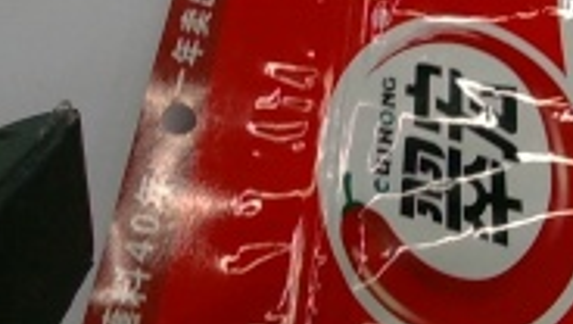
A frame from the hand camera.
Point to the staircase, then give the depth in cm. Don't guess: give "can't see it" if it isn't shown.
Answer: can't see it
